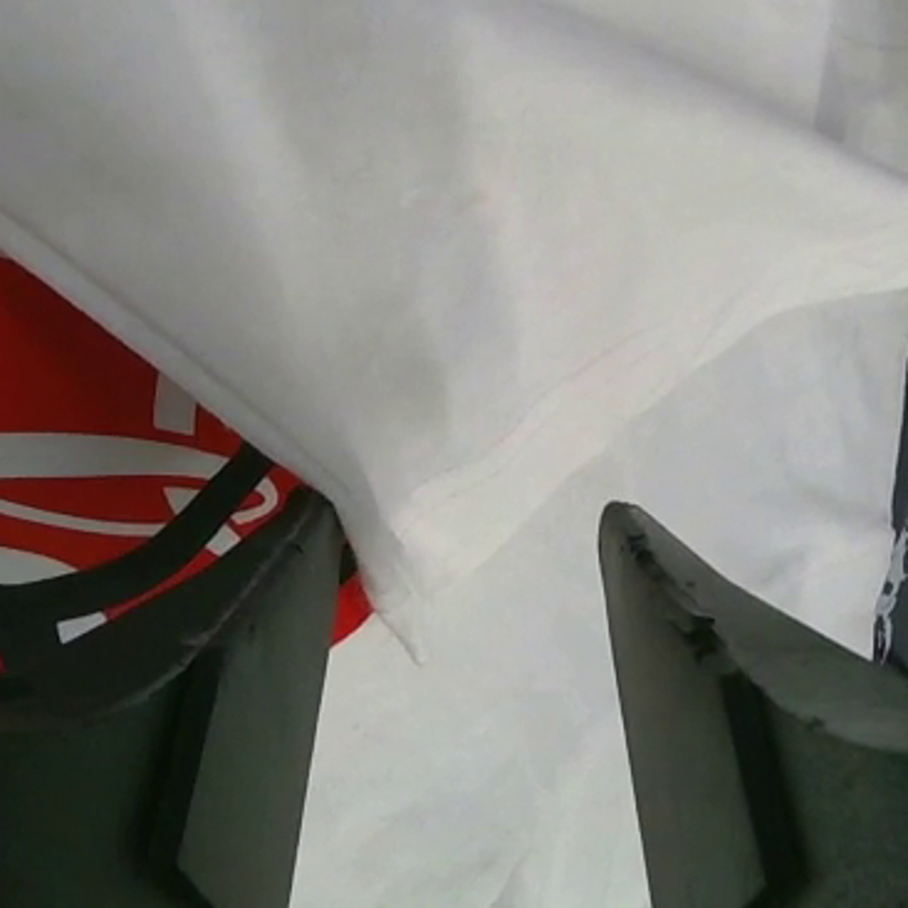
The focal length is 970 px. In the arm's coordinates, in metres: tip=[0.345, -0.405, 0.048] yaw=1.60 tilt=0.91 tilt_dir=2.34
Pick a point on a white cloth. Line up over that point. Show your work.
White cloth: at (446, 124)
Spot straight below the gripper: (359, 478)
Error right in the image ≈ 0.016 m
Error up in the image ≈ 0.060 m
Image right, in the arm's axes = (cos(yaw), sin(yaw)) = (cos(1.60), sin(1.60)) = (-0.029, 1.000)
Image up, in the arm's axes = (-sin(yaw), cos(yaw)) = (-1.000, -0.029)
Move = error right · image right + error up · image up = 0.016 · (-0.029, 1.000) + 0.060 · (-1.000, -0.029) = (-0.060, 0.014) m
New position = tip + move = (0.345, -0.405) + (-0.060, 0.014) = (0.285, -0.391) m
Distance to move = √((-0.060)² + 0.014²) = 0.062 m
Lined up before moving (within 0.02 m)? 0.062 ≥ 0.02, so no
